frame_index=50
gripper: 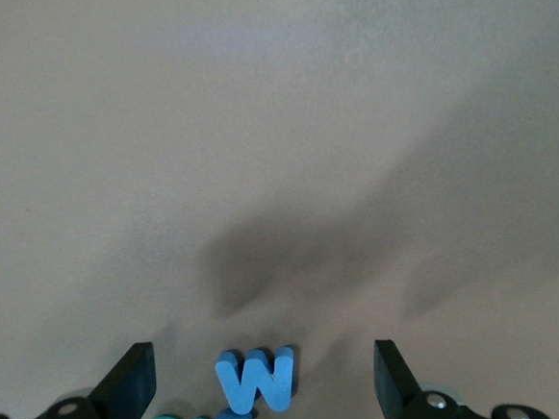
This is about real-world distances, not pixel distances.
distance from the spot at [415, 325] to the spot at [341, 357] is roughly 4.1 centimeters
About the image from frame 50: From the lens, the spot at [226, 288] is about 18.3 centimeters away.
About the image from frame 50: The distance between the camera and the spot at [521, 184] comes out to 16.4 centimeters.
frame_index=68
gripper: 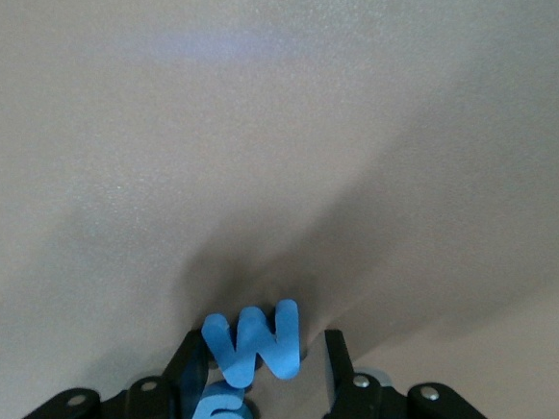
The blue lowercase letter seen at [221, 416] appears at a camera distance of 15.5 centimeters.
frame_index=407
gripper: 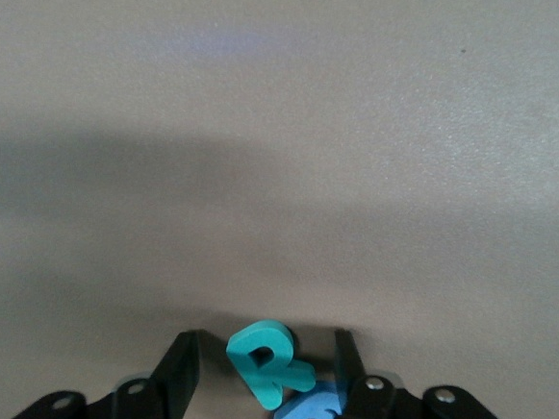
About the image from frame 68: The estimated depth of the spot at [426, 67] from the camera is 12.8 centimeters.
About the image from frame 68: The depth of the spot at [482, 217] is 14.1 centimeters.
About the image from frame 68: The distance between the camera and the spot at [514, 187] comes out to 13.8 centimeters.
